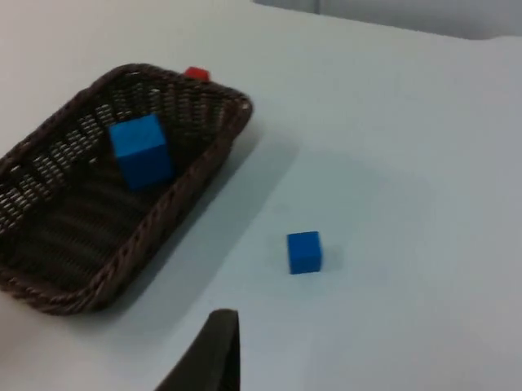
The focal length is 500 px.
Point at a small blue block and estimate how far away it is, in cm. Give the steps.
Pixel: (304, 251)
Edge pixels: (302, 232), (307, 272)
Span in pixels = sqrt((307 - 302)^2 + (272 - 232)^2) = 40 px
Real span: about 3.7 cm
Distance = focal length * real span / span in pixels = 500 * 3.7 / 40 = 46.2 cm
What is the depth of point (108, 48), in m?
0.746
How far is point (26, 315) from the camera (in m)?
0.452
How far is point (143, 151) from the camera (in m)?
0.491
